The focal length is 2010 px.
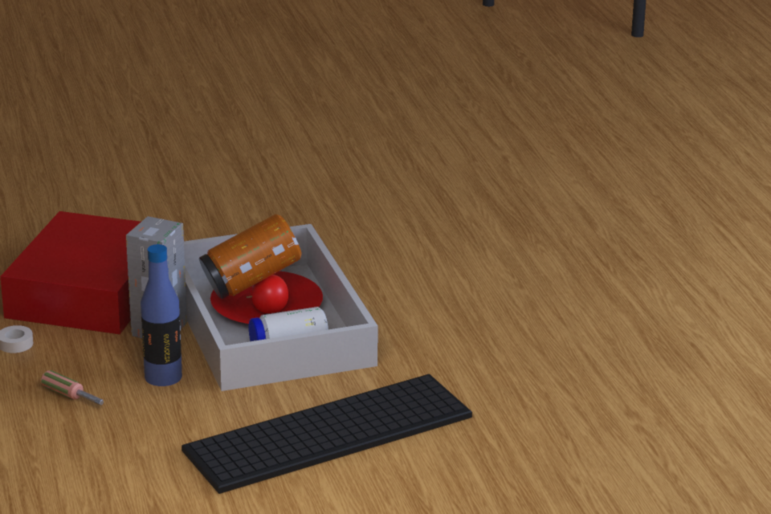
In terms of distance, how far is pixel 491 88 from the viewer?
168.53 inches

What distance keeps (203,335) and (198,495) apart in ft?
1.312

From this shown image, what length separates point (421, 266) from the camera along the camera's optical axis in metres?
3.563

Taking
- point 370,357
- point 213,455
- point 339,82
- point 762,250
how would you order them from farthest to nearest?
point 339,82 → point 762,250 → point 370,357 → point 213,455

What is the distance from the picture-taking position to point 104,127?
408.3 centimetres

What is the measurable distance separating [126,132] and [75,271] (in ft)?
2.460

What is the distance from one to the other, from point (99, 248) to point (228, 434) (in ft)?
1.796

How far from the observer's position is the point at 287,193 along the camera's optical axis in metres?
3.821

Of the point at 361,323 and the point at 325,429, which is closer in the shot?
the point at 325,429

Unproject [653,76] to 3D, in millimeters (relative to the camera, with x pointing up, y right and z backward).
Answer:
(390, 580, -4349)

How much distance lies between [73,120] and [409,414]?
4.354 feet

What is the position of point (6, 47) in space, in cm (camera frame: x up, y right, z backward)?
(46.4, -84.2, -446.0)

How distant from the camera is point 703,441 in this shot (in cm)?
306.7

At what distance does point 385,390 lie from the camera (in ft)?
10.356

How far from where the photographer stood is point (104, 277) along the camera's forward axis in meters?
3.343

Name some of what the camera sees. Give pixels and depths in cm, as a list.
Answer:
- screwdriver (67, 387): 314.5 cm

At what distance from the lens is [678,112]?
4.180 m

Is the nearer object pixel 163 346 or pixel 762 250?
pixel 163 346
